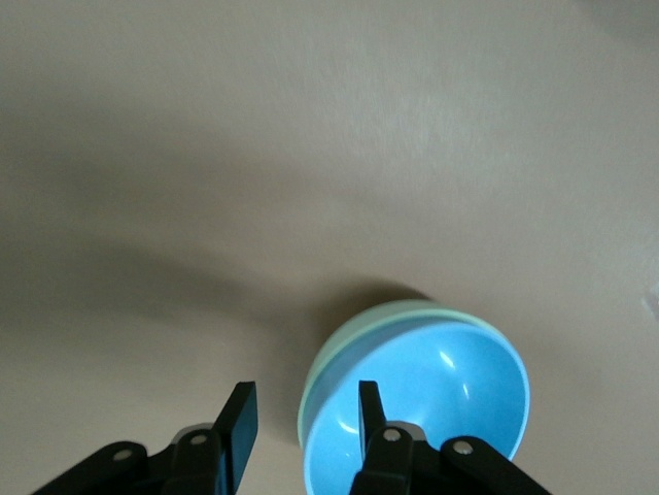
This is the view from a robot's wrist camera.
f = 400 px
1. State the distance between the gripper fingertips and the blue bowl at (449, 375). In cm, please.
13.3 centimeters
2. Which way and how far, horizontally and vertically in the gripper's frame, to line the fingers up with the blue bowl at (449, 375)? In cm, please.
right: 8.7 centimeters; down: 2.8 centimeters
